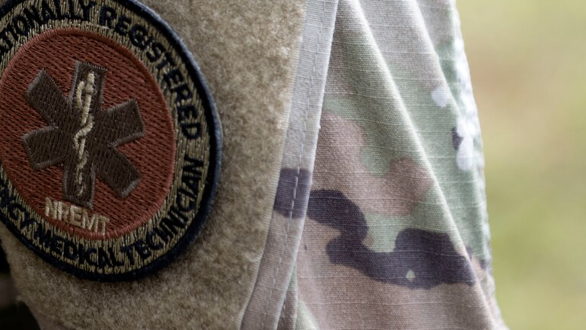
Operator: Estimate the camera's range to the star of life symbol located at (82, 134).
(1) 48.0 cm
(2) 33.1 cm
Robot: 1
